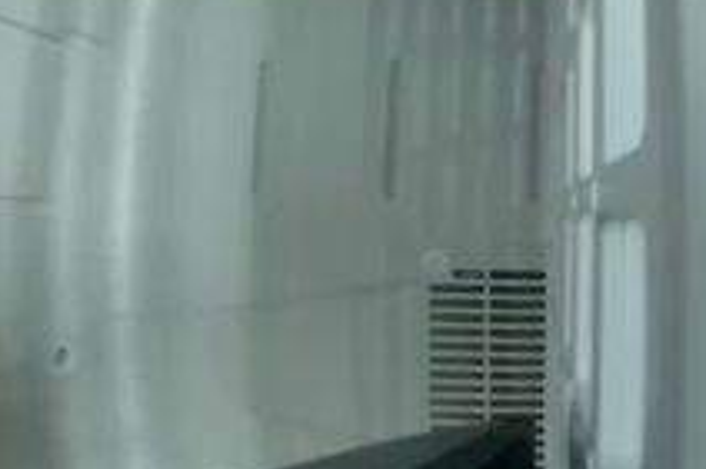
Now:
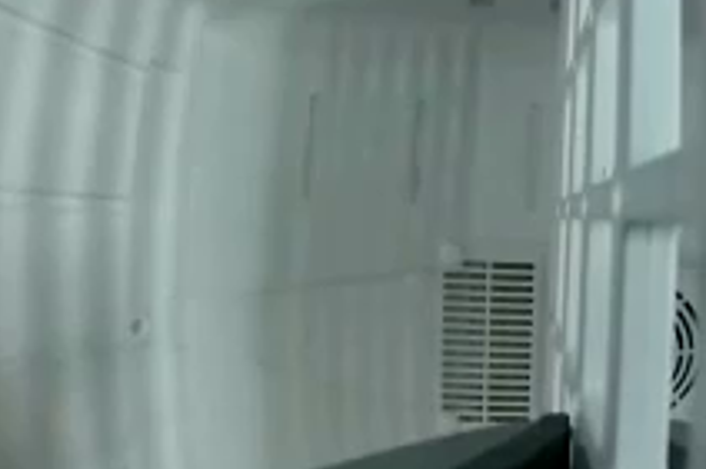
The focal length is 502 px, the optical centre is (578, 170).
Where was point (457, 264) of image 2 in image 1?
[446, 274]
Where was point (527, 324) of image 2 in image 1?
[538, 349]
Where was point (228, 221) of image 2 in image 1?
[167, 224]
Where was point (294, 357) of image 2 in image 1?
[251, 391]
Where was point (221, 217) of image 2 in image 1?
[159, 220]
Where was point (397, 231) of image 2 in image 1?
[369, 232]
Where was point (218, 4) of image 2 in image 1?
out of view
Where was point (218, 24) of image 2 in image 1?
out of view
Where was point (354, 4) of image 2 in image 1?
out of view
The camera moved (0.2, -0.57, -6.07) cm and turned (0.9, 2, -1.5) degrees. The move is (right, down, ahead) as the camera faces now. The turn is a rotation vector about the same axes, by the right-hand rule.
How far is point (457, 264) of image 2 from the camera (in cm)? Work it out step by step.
Match in image 1: (446, 274)
Lens distortion: small
Without the rotation = (446, 274) rotated by (-0.9, -2, 1.5) degrees = (424, 280)
Disparity in x = 424 - 457 = -33 px
Pixels from centre = 424 - 578 = -154 px
Depth = (focal length * move right - pixels from centre * move ahead) / disparity = (502 * 0.2 - (-154) * (-6.07)) / (-33) = (100.4 - 934.78) / (-33) = -834.38 / (-33) = 25.3 cm
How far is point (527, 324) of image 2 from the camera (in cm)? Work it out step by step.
Match in image 1: (538, 349)
Lens distortion: small
Without the rotation = (538, 349) rotated by (-0.9, -2, 1.5) degrees = (515, 357)
Disparity in y = 357 - 324 = 33 px
Pixels from centre = 357 - 170 = 187 px
Depth = (focal length * move down - pixels from centre * move ahead) / disparity = (502 * (-0.57) - 187 * (-6.07)) / 33 = (-286.14 - (-1135.09)) / 33 = 848.95 / 33 = 25.7 cm
